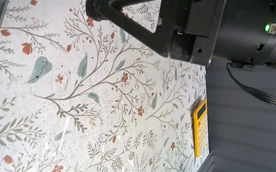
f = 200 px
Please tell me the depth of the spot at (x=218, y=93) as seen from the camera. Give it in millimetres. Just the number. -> 704
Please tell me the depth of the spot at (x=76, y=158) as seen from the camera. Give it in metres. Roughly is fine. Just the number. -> 0.26
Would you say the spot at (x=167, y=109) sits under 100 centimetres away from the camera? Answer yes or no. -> Yes.
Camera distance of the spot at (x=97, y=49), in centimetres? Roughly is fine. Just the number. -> 28
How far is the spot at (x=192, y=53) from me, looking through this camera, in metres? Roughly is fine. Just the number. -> 0.15
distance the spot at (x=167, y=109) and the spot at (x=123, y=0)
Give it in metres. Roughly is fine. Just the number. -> 0.31
